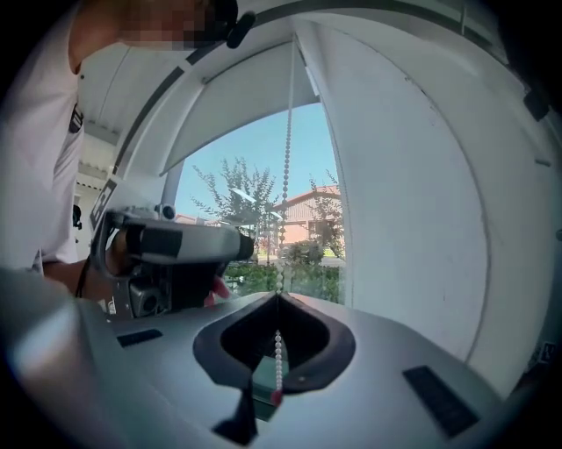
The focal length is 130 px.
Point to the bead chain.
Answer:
[287, 150]

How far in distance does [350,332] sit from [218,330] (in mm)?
63

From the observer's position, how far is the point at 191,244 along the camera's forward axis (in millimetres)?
77

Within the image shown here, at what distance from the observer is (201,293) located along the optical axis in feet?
0.362

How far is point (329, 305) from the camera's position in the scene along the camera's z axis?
77 mm

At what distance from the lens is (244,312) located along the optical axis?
69 millimetres

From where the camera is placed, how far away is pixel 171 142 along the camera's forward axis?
0.513 metres

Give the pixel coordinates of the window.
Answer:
[264, 206]

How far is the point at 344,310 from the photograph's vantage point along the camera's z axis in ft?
0.224

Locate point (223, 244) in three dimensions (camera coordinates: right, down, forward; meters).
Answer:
(-0.041, 0.013, 0.088)

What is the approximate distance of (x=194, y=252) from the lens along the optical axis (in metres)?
0.077

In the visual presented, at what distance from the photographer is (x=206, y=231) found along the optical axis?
0.083 m

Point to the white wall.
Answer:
(413, 194)

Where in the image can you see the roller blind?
(235, 99)

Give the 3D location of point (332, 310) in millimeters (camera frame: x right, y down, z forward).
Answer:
(30, 52, 70)
